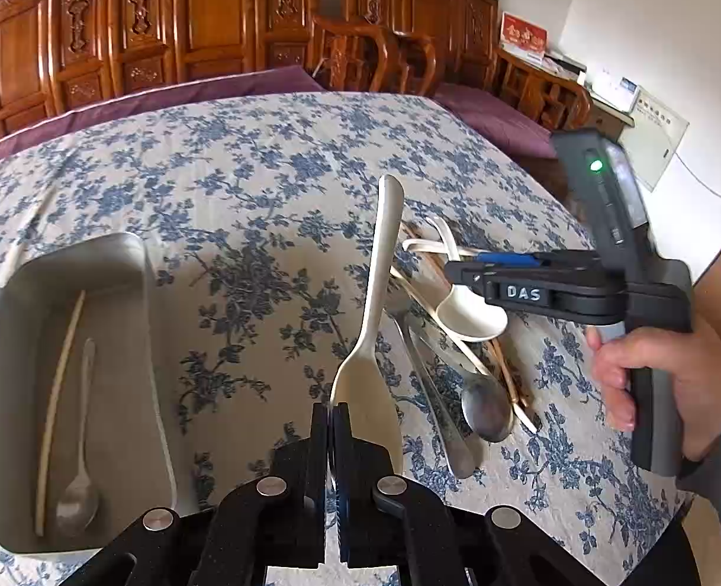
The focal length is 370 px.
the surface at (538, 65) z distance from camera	133.6 centimetres
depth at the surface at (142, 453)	17.6 centimetres
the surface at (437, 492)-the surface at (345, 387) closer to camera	the surface at (345, 387)
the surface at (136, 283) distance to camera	25.0 centimetres
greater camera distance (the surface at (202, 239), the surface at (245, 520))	the surface at (202, 239)
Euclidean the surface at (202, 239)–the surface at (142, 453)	19.4 centimetres
